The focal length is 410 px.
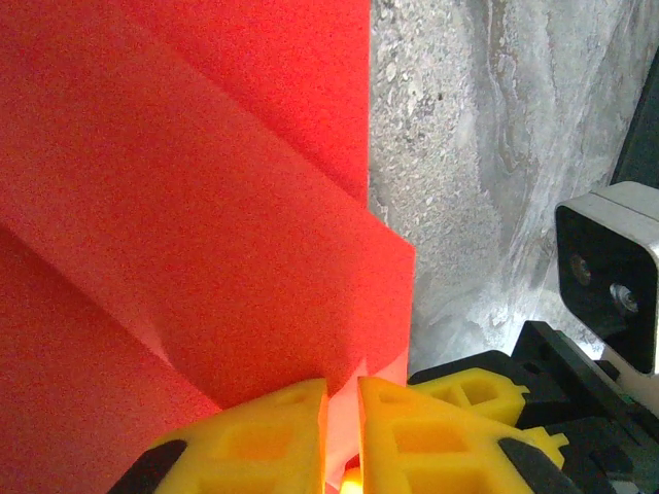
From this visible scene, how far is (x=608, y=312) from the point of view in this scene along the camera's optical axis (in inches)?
4.73

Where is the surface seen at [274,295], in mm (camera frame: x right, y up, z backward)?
(-11, -9, -73)

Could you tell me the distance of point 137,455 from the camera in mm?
66

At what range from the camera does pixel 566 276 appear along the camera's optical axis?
13.5 centimetres

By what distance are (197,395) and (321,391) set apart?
2.4 cm

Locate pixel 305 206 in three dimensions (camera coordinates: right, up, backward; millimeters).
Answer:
(-5, 7, -70)

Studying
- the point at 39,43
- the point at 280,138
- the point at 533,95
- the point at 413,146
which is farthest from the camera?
the point at 533,95

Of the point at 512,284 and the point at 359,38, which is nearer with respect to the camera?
the point at 359,38

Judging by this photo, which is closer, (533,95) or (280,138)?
(280,138)

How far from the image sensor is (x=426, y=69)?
0.10 metres

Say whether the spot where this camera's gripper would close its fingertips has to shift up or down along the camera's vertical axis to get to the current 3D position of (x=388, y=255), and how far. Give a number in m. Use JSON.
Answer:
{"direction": "up", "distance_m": 0.033}

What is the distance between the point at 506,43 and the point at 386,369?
4.49 inches

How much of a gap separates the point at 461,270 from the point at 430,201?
0.170 ft

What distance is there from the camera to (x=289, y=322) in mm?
77

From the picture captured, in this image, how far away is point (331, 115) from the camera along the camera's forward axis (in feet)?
0.23

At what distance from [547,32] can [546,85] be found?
2.5cm

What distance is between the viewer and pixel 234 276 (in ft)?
0.22

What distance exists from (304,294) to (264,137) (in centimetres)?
3.0

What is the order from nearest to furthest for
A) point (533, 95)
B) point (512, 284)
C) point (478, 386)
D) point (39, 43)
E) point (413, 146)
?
point (39, 43), point (413, 146), point (478, 386), point (533, 95), point (512, 284)

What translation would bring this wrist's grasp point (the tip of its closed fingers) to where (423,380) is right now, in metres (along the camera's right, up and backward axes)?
(0.031, -0.013, -0.053)

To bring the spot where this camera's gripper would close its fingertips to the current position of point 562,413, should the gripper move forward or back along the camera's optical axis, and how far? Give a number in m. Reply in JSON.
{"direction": "forward", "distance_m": 0.039}

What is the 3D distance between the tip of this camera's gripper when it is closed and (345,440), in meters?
0.02

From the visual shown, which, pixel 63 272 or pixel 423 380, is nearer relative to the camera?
pixel 63 272

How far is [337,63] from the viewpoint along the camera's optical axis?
0.07m

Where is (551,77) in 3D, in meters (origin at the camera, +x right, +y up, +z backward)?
(0.098, 0.077, -0.180)

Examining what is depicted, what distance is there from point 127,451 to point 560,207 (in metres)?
0.13

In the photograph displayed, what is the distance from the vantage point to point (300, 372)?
0.277 feet
